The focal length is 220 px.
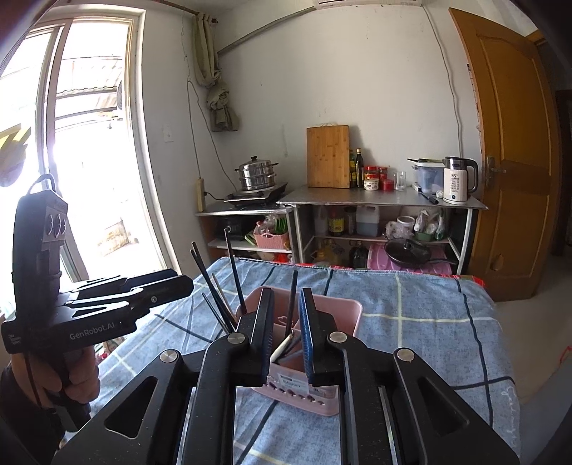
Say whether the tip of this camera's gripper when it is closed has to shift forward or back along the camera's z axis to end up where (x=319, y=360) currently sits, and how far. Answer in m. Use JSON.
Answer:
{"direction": "back", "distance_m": 0.059}

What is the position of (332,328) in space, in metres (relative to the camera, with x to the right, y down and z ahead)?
(0.020, 0.038, 0.087)

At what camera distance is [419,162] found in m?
1.057

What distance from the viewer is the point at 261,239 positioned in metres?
1.393

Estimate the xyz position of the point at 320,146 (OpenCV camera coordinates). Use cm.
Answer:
(25.0, -65.7, 142.5)

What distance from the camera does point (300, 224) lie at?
4.369 ft

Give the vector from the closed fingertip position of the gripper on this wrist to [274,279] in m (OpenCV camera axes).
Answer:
(-0.026, 0.064, 0.432)

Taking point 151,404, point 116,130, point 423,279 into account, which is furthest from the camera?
point 116,130

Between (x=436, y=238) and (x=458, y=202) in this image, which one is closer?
(x=458, y=202)

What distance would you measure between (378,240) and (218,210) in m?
1.109

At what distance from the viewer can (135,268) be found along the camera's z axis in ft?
7.680

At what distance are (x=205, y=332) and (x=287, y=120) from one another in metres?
1.530

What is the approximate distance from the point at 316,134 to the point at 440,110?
929mm

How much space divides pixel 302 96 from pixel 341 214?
0.914 meters

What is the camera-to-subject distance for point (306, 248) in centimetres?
144.1

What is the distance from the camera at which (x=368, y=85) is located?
114.8 centimetres

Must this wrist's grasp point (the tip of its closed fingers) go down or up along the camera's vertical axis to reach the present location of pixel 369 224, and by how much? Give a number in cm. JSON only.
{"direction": "up", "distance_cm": 14.7}

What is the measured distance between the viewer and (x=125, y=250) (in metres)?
3.032

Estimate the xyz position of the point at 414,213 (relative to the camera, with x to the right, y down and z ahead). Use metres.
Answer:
(0.915, -0.191, 1.357)

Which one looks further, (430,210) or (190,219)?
(190,219)

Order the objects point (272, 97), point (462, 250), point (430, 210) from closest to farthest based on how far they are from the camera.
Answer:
point (462, 250)
point (430, 210)
point (272, 97)

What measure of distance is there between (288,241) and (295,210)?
0.204 m

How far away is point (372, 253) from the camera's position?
53.45 inches

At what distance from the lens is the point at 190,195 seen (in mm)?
1425

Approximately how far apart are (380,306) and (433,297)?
13.0cm

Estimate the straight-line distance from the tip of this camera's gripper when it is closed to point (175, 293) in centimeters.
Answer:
9.4
